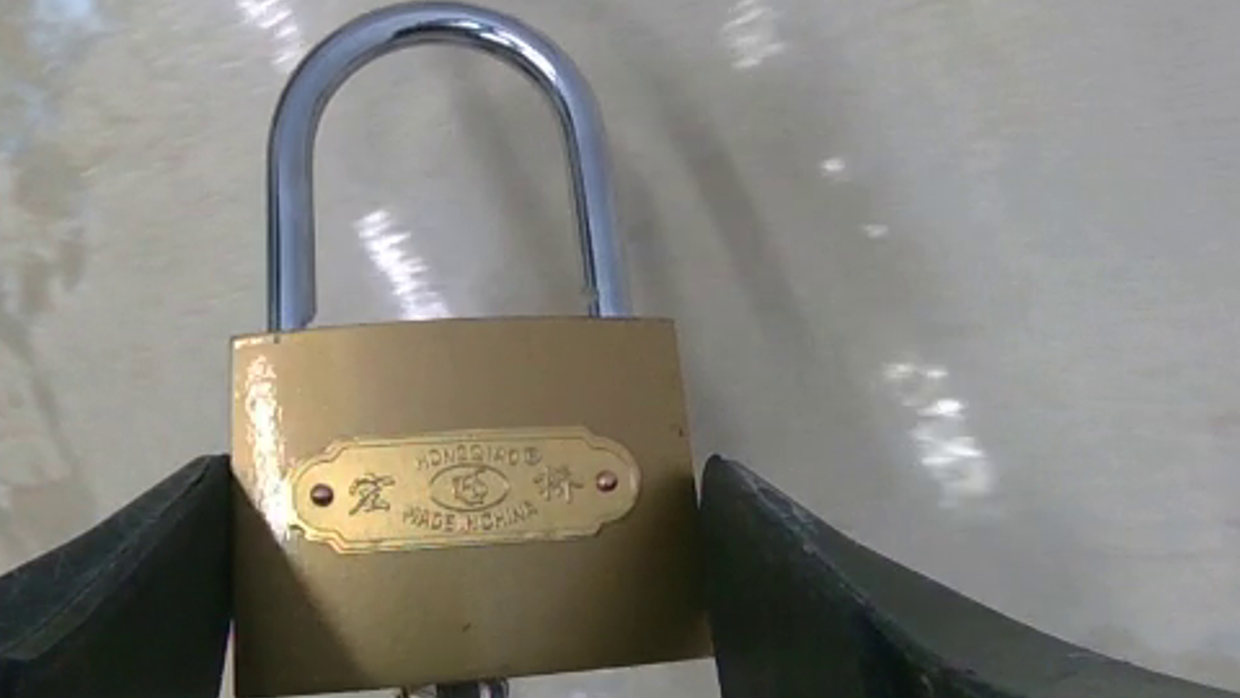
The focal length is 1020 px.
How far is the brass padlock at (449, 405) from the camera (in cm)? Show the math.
Actual size ~ 9.5 cm
Endpoints: (417, 3), (472, 678)
Size in the image = sqrt((472 - 417)**2 + (678 - 3)**2) = 677 px
Distance = focal length * actual size / size in the image = 1020 * 9.5 / 677 = 14.3 cm
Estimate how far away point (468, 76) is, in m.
0.209
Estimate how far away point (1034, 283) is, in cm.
19.2
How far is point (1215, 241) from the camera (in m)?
0.184
